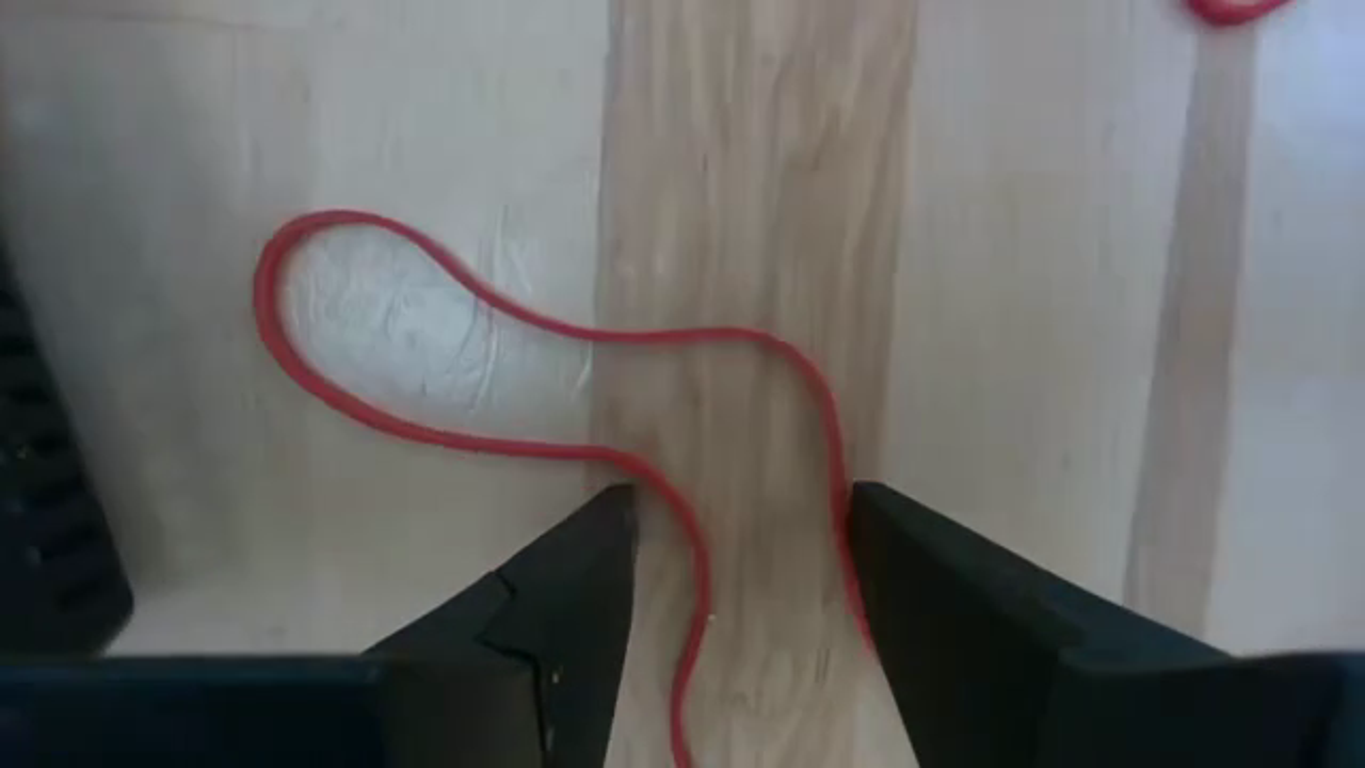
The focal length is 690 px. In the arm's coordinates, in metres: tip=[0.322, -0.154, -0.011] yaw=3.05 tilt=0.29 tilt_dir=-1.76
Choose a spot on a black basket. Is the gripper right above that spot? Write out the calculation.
Black basket: pixel (65, 585)
Spot straight below the gripper: (750, 511)
Gap right in the picture ≈ -0.098 m
Gap up in the picture ≈ -0.007 m
Picture right, in the arm's axes = (cos(yaw), sin(yaw)) = (cos(3.05), sin(3.05)) = (-0.996, 0.091)
Picture up, in the arm's axes = (-sin(yaw), cos(yaw)) = (-0.091, -0.996)
Move = gap right · picture right + gap up · picture up = -0.098 · (-0.996, 0.091) + (-0.007) · (-0.091, -0.996) = (0.098, -0.002) m
Goal = tip + move = (0.322, -0.154) + (0.098, -0.002) = (0.420, -0.156) m
Length of the move = √(0.098² + (-0.002)²) = 0.098 m
Lined up (within 0.02 m)? 0.098 ≥ 0.02, so no
